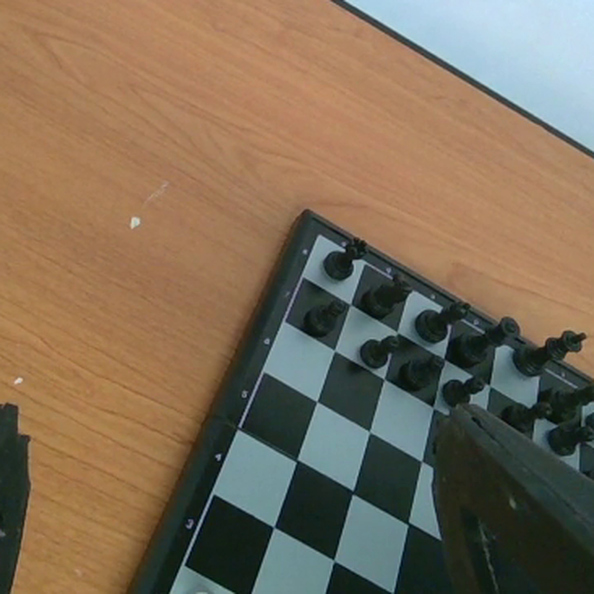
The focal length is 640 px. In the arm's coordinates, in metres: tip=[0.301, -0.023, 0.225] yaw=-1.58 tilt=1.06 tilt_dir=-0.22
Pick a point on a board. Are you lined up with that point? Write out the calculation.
Board: pixel (302, 502)
Where the gripper would land if lowered straight down: (52, 568)
Offset right in the image ≈ 0.108 m
Offset up in the image ≈ 0.030 m
Image right, in the arm's axes = (cos(yaw), sin(yaw)) = (cos(-1.58), sin(-1.58)) = (-0.009, -1.000)
Image up, in the arm's axes = (-sin(yaw), cos(yaw)) = (1.000, -0.009)
Move = offset right × image right + offset up × image up = 0.108 × (-0.009, -1.000) + 0.030 × (1.000, -0.009) = (0.029, -0.108) m
Target = tip + move = (0.301, -0.023) + (0.029, -0.108) = (0.330, -0.131) m
Distance to move = √(0.029² + (-0.108)²) = 0.112 m
Lined up (within 0.02 m)? 0.112 ≥ 0.02, so no
